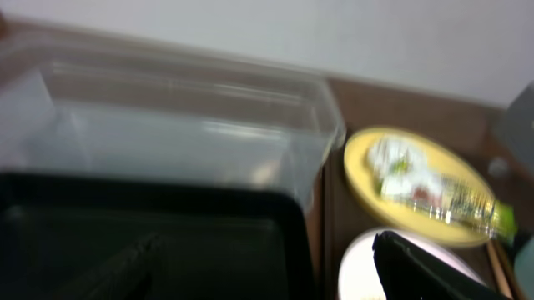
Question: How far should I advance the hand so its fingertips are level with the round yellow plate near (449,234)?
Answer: around 155 mm

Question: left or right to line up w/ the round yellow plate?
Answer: right

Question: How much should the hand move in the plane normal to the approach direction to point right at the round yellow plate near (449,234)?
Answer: right by 199 mm, down by 141 mm

